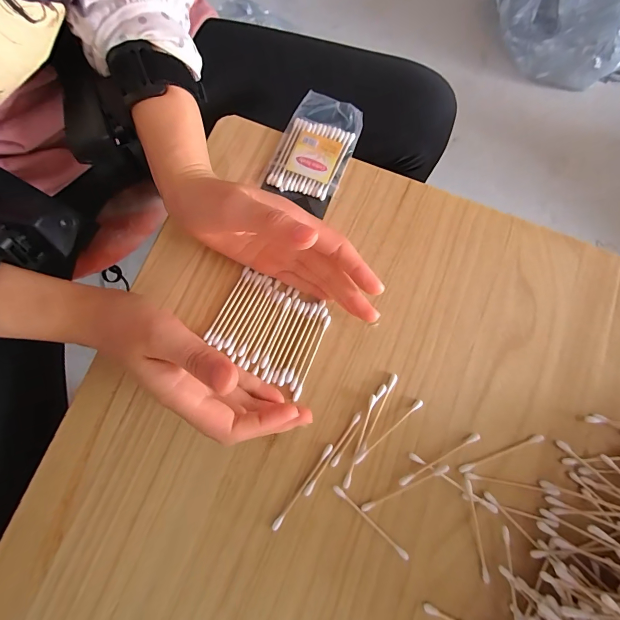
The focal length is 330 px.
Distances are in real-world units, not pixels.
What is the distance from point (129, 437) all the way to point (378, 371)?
7.83 inches

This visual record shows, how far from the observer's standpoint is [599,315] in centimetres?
27.7

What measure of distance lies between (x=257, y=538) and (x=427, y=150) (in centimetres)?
44.5

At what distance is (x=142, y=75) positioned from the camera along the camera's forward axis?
8.46 inches

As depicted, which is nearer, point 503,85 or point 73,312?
point 73,312

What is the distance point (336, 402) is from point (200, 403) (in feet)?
0.359

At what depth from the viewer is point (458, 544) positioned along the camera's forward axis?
23.9 cm

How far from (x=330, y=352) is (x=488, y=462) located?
0.146m

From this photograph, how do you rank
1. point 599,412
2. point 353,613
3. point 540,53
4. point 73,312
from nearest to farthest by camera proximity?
point 73,312 < point 353,613 < point 599,412 < point 540,53

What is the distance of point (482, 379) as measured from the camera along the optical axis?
266 mm

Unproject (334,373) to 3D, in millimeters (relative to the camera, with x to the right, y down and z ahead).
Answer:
(20, 51, 264)

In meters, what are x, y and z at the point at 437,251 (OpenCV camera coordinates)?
(0.112, -0.052, 0.289)

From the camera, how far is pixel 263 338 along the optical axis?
266 mm

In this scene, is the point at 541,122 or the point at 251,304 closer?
the point at 251,304

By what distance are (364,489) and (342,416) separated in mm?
54

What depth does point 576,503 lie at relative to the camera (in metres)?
0.241

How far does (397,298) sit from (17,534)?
33.1cm

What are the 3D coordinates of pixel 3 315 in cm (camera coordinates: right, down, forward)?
(-18.2, 0.3, 19.5)

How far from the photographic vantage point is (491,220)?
0.294m

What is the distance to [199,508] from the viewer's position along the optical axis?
242mm

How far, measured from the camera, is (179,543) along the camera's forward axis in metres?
0.237

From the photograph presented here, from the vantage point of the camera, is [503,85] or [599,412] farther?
[503,85]

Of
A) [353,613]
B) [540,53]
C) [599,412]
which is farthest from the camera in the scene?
[540,53]
